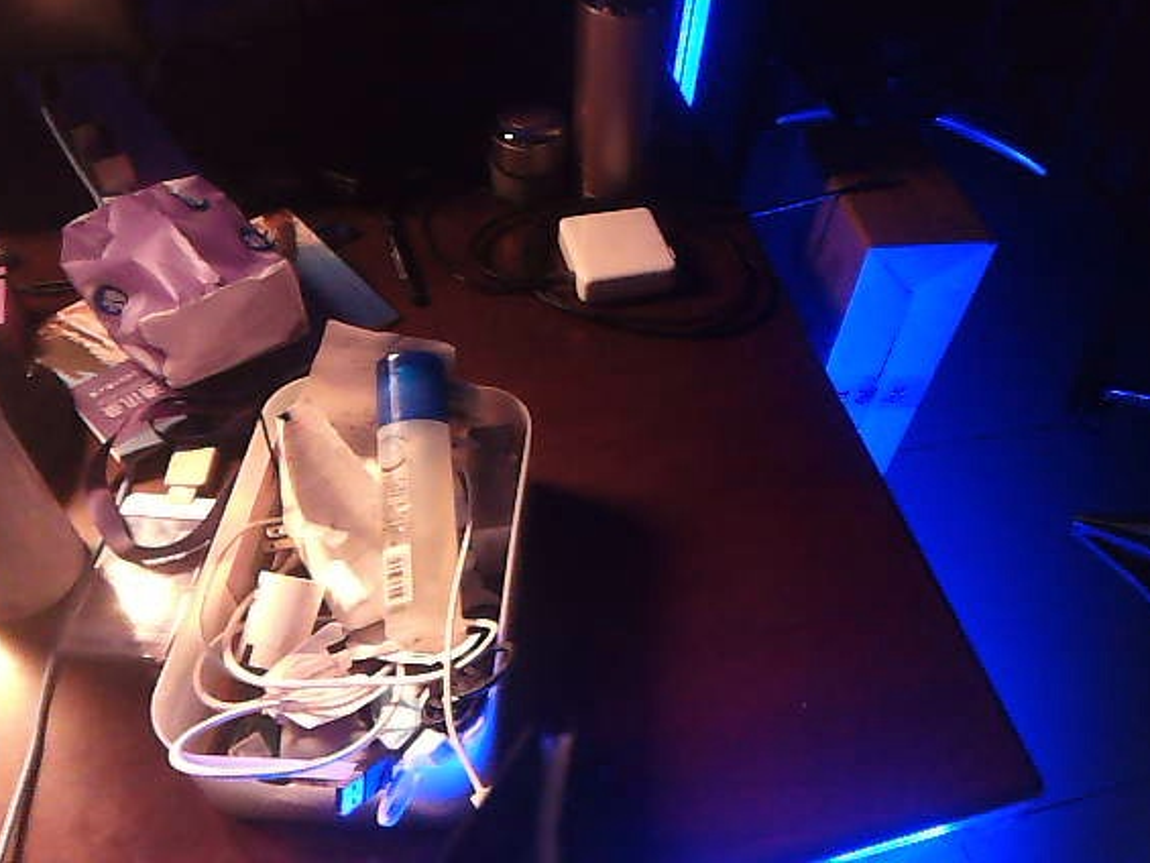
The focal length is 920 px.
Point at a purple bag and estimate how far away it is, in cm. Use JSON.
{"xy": [190, 288], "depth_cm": 57.4}
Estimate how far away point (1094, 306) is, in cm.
191.3
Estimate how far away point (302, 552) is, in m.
0.481
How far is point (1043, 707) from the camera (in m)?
1.328
